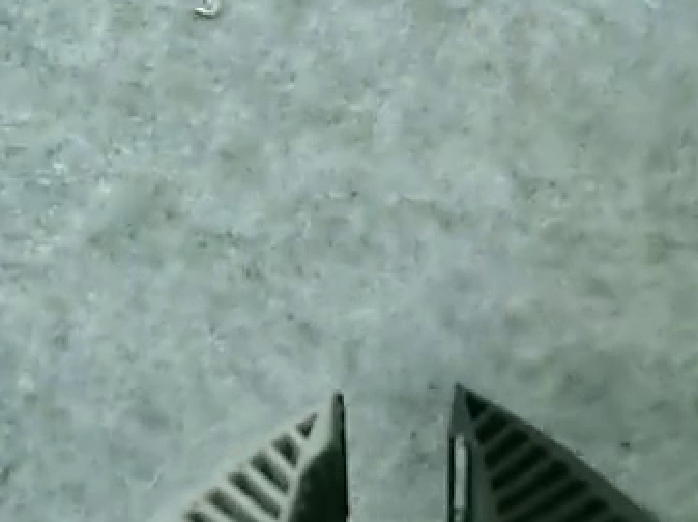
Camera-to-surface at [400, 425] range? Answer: It's 6.9 in away.
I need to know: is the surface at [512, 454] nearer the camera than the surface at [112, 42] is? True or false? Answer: true
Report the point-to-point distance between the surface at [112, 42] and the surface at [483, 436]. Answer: It's about 4.3 in.
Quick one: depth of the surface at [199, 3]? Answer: I'd estimate 7.1 in.
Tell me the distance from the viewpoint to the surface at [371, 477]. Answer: Roughly 6.8 in from the viewpoint.
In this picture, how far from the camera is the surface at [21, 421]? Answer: 6.7 in.
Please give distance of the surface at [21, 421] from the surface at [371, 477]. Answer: They're about 2.5 in apart.
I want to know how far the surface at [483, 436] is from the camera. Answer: Somewhere near 4.6 in.
